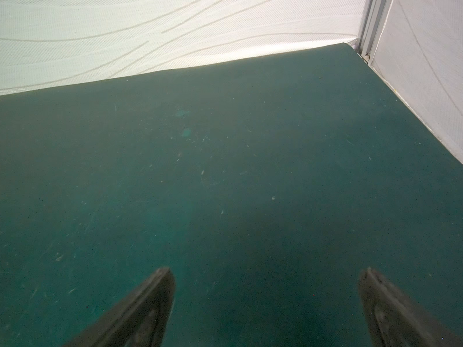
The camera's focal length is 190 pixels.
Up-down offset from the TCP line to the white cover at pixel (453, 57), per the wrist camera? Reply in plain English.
Move 98 millimeters up.
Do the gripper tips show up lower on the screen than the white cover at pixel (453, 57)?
Yes.
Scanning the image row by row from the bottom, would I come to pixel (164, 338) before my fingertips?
Yes.
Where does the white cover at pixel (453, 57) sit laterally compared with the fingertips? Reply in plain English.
My estimate is 234 millimeters right.
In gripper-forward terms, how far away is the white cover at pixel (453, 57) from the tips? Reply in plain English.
214 millimeters.
